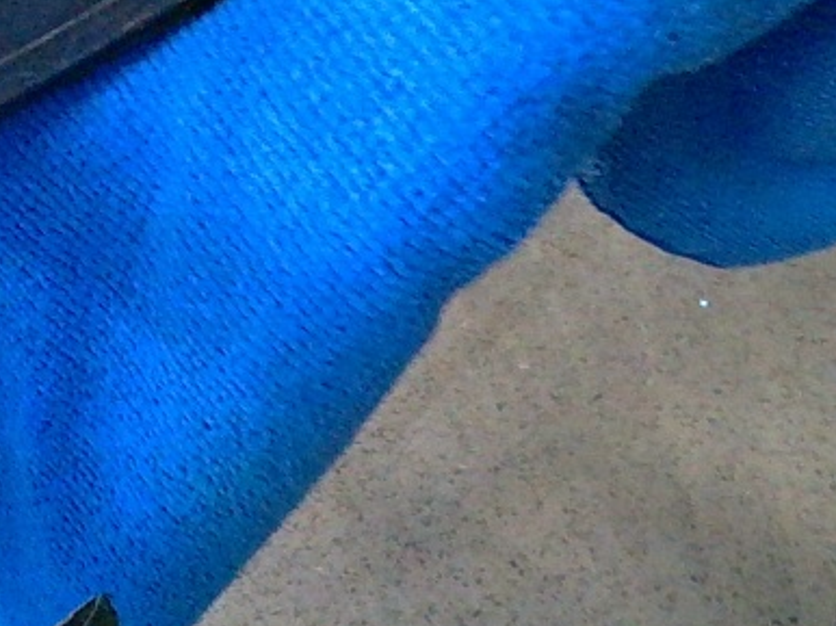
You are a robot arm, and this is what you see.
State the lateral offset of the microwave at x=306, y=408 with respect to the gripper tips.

I can't spot any microwave.

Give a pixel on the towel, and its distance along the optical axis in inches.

x=256, y=215, 4.7 in

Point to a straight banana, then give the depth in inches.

This photo doesn't show any straight banana.

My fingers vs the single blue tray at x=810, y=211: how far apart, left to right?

I can't find the single blue tray in this picture.

